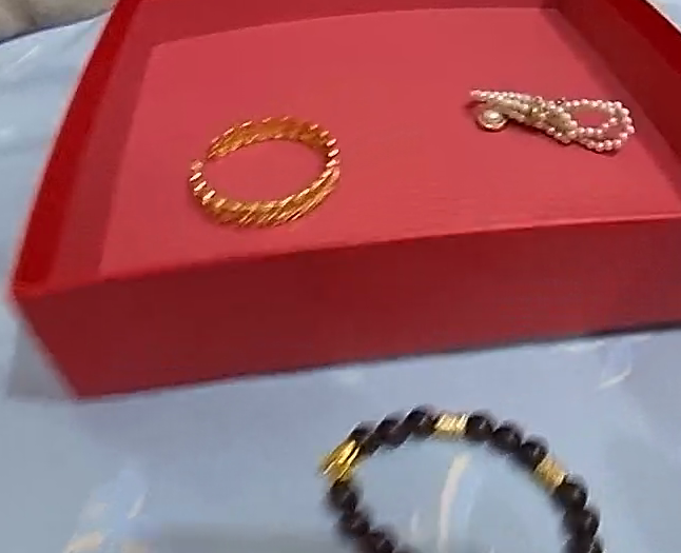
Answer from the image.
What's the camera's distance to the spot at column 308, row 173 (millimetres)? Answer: 247
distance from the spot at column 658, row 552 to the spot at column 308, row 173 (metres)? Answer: 0.179
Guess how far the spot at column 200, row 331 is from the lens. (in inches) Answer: 6.5
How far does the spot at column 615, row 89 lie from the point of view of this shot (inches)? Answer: 11.4
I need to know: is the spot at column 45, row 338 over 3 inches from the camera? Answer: yes
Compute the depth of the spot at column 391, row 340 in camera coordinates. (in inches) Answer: 7.1
